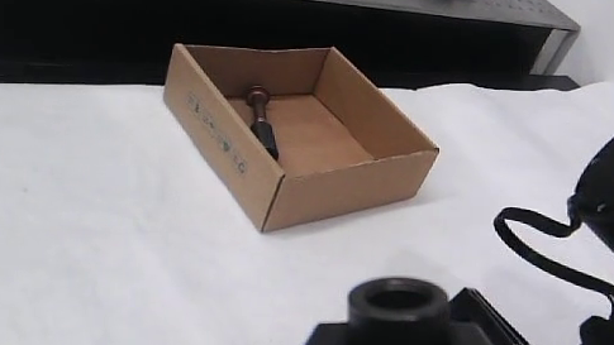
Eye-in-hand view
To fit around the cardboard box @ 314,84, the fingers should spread 17cm.
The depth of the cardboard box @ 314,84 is 55cm.
